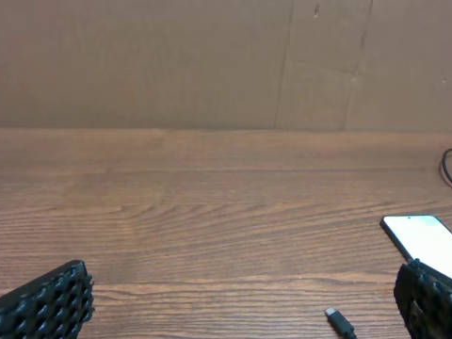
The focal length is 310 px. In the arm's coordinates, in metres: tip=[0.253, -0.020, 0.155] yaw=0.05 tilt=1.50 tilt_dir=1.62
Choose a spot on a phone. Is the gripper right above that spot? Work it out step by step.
Phone: at (427, 243)
Spot straight below the gripper: below the picture
Offset right in the picture ≈ 0.226 m
Offset up in the picture ≈ 0.195 m
Picture right, in the arm's axes = (cos(yaw), sin(yaw)) = (cos(0.05), sin(0.05)) = (0.999, 0.050)
Picture up, in the arm's axes = (-sin(yaw), cos(yaw)) = (-0.050, 0.999)
Move = offset right × picture right + offset up × picture up = 0.226 × (0.999, 0.050) + 0.195 × (-0.050, 0.999) = (0.216, 0.206) m
Goal = tip + move = (0.253, -0.020) + (0.216, 0.206) = (0.469, 0.186) m
Length of the move = √(0.216² + 0.206²) = 0.298 m
Lined up (within 0.02 m)? 0.298 ≥ 0.02, so no
